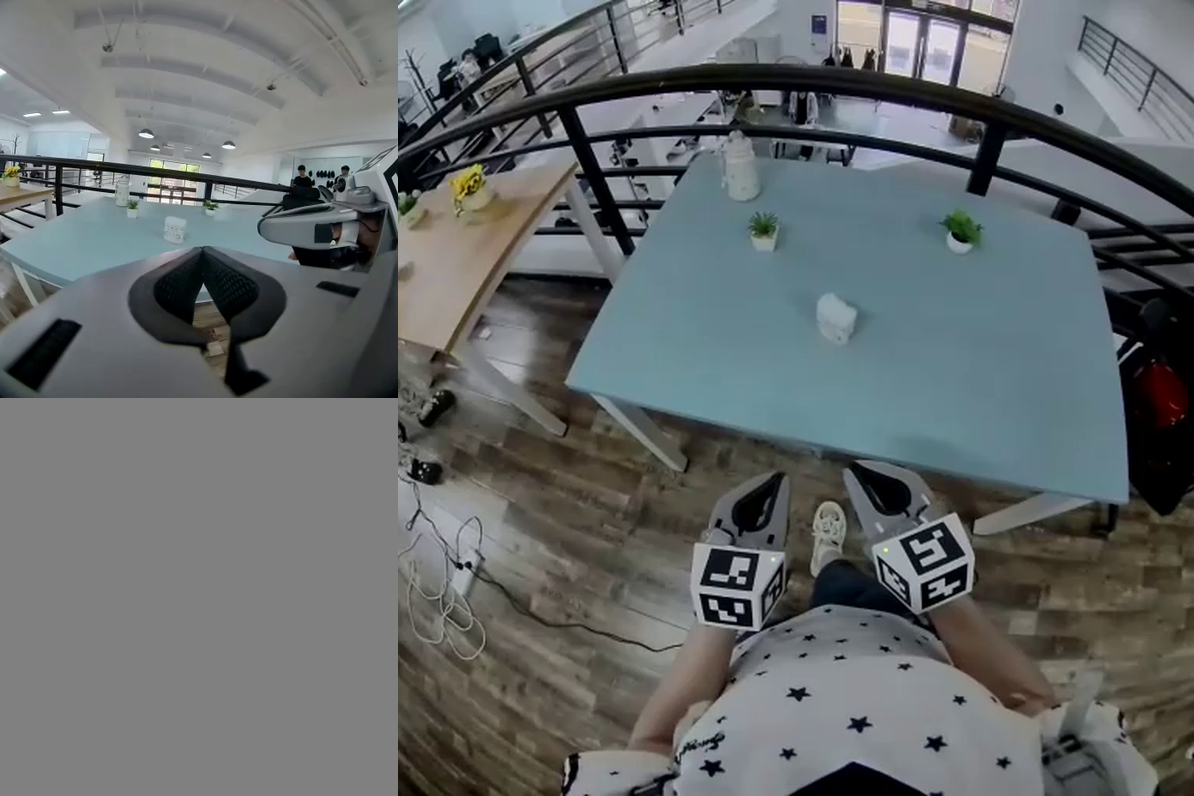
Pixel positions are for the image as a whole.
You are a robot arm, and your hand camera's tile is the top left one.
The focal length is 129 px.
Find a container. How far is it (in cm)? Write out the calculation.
Position in the image: (176, 230)
Opposite edges: (163, 228), (186, 231)
Size in pixels = √((186 − 163)² + (231 − 228)²) = 23 px
True size ≈ 7.8 cm
Distance = focal length × true size / size in pixels = 129 × 7.8 / 23 = 43.7 cm
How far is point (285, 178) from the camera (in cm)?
517.7
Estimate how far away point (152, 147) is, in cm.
658.5
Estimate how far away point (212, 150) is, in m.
6.95
